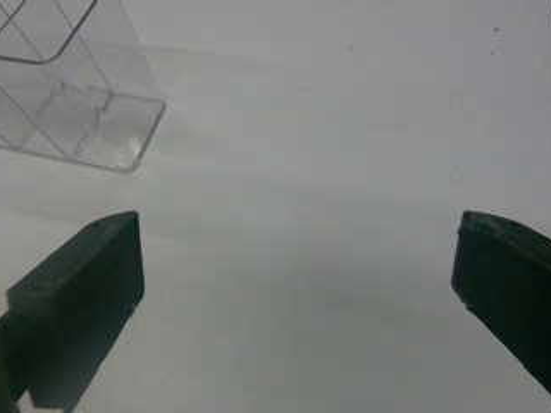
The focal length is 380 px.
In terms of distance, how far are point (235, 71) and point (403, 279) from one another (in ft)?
0.58

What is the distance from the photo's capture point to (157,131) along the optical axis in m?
0.24

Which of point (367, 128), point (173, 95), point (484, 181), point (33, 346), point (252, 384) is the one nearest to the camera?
point (33, 346)

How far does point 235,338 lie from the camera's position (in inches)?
7.12

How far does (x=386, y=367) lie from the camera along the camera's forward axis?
0.567 feet

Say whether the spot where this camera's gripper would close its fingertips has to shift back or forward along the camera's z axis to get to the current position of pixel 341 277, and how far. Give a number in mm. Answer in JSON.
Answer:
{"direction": "forward", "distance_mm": 81}

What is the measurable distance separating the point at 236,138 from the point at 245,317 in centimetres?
11.2

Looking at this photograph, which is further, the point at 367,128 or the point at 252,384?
the point at 367,128

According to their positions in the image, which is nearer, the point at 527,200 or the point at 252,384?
the point at 252,384

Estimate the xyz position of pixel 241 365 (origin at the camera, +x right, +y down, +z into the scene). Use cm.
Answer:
(-1.6, 7.5, 17.5)

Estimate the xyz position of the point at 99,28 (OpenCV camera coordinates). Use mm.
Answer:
(-90, -90, 186)

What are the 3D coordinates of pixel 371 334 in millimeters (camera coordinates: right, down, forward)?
(45, 61, 180)

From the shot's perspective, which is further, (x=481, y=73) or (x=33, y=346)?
(x=481, y=73)

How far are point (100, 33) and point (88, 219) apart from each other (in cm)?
10.2

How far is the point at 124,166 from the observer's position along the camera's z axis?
23.1cm

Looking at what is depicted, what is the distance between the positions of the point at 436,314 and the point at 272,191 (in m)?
0.11

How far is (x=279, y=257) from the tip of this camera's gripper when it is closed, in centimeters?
8.9

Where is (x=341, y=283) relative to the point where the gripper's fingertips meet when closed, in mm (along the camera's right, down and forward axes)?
(29, 33, 79)

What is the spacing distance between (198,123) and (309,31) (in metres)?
0.11

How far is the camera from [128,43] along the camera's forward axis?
20.9cm

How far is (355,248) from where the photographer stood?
20.0 centimetres

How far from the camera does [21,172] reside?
232 mm

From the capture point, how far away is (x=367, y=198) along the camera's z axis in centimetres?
21.3

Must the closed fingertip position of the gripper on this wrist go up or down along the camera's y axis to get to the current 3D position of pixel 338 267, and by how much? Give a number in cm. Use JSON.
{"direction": "down", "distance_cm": 2.5}

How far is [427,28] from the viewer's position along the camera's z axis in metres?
0.28

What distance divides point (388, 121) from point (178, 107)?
0.14 metres

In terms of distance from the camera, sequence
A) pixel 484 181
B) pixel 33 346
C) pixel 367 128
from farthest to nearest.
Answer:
pixel 367 128
pixel 484 181
pixel 33 346
